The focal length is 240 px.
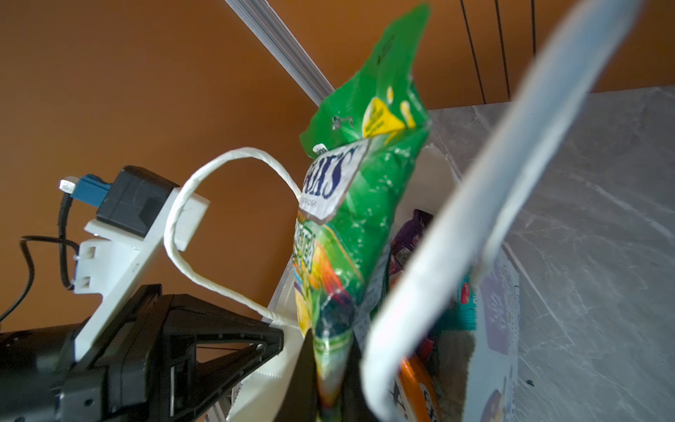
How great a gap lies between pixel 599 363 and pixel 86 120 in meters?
0.698

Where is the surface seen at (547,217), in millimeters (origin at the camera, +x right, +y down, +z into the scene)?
(288, 16, 312)

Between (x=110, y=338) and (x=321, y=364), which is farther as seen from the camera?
(x=110, y=338)

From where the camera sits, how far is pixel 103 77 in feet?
1.167

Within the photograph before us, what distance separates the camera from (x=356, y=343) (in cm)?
7.5

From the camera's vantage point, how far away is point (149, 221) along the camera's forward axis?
12.9cm

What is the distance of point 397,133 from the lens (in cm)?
6.6

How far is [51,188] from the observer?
1.116 feet

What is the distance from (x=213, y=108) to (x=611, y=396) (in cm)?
64.9

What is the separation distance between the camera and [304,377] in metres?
0.068

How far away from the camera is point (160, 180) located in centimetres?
13.1

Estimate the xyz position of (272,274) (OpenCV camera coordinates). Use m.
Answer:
(-0.148, 0.169, 0.610)

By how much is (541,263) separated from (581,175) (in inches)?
4.82

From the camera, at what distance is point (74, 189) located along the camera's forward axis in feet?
0.415

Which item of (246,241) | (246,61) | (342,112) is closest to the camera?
(342,112)

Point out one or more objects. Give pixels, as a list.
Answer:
- white cord handle (170, 234)
- purple packet (412, 230)

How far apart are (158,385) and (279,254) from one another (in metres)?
0.487

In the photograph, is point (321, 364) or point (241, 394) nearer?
point (321, 364)
